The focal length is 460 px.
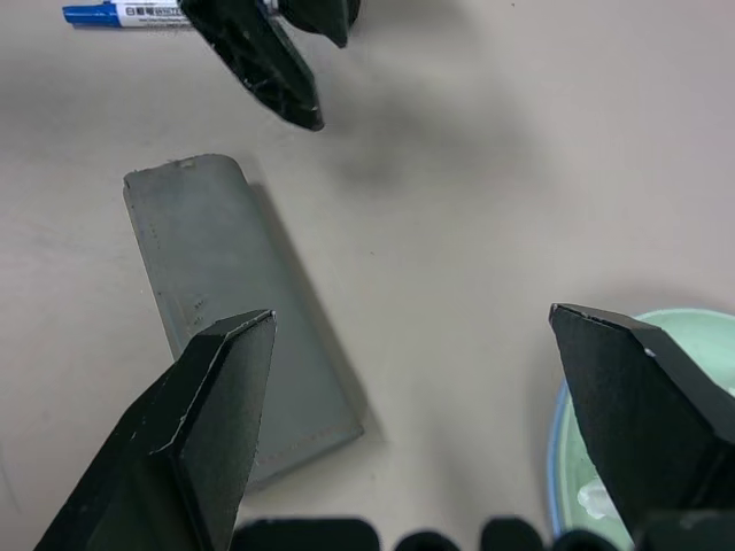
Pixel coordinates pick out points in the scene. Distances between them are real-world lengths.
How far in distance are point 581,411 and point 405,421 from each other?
0.366ft

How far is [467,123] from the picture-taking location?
0.963ft

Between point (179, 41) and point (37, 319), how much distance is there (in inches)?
7.74

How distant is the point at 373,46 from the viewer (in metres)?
0.315

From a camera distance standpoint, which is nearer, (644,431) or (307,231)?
(644,431)

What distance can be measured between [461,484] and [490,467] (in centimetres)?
1.5

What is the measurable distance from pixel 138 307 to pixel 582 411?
0.187 meters

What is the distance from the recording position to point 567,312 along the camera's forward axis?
98mm

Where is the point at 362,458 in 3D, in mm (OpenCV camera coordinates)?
(0, 73, 181)

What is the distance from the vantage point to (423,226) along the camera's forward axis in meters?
0.244

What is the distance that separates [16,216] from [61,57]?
11.6cm

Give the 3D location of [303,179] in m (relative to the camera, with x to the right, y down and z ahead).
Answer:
(-0.033, -0.053, 0.249)

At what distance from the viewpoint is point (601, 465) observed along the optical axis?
3.23 inches

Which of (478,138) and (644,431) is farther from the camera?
(478,138)

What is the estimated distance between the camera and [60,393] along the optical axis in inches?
7.17

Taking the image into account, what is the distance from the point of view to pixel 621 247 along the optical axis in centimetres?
26.7

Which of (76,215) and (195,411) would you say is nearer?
(195,411)

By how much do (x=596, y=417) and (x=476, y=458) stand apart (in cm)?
11.7

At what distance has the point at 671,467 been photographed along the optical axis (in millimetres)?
65

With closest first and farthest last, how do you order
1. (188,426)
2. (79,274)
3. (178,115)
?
1. (188,426)
2. (79,274)
3. (178,115)

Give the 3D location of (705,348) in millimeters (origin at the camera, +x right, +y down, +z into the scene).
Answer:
(175, 37, 228)

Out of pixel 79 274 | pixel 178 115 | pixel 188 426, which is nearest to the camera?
pixel 188 426

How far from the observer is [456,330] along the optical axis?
217 millimetres
